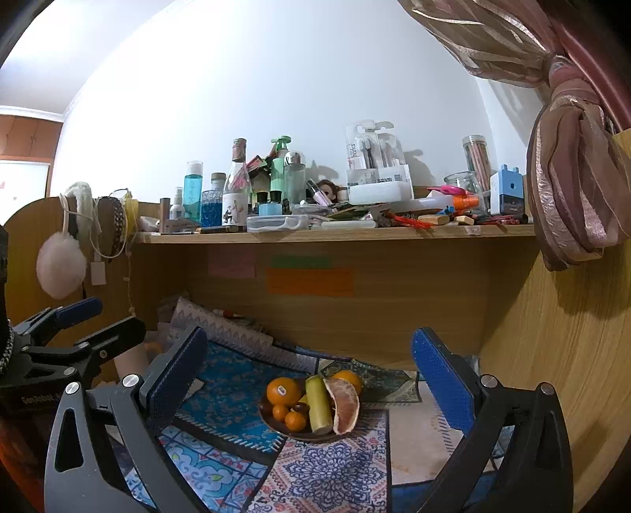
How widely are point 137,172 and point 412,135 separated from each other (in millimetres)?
923

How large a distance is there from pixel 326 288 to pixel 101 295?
48.9 cm

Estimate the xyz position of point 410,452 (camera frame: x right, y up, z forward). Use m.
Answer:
(0.156, -0.295, 0.265)

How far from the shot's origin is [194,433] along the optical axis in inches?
11.68

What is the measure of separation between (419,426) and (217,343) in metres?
0.428

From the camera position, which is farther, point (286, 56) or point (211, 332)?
point (286, 56)

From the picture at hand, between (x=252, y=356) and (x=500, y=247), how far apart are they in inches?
21.97

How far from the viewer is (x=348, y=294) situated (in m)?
0.522

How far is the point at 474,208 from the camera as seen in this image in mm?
277

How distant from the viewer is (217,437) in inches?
11.98

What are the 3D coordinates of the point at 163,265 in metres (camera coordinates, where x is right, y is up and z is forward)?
(-0.377, -0.011, 0.548)

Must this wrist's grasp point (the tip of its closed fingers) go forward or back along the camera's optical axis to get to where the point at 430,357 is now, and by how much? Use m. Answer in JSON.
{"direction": "back", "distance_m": 0.041}

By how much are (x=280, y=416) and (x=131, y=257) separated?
17.59 inches

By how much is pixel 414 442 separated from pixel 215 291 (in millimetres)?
581

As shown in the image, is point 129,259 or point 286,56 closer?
point 129,259

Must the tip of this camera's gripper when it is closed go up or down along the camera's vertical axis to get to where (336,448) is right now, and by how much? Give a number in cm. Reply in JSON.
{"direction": "down", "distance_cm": 25.7}

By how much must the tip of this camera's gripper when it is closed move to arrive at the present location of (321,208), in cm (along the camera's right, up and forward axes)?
(1.6, 11.3, 22.3)

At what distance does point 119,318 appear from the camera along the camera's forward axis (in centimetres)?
39.8

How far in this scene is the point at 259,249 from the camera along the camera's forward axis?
0.570 m

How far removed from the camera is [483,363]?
39.0 cm

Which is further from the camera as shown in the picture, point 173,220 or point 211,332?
point 211,332

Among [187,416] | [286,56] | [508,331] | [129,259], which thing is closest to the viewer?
[508,331]

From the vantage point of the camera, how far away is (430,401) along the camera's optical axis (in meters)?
0.391

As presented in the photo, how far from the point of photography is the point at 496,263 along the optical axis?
1.273 feet

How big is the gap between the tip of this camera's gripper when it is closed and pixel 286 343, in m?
0.445

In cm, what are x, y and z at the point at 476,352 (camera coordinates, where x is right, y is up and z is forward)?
(38.6, -21.2, 43.7)

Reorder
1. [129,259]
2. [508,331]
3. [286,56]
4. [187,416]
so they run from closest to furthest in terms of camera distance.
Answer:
1. [508,331]
2. [187,416]
3. [129,259]
4. [286,56]
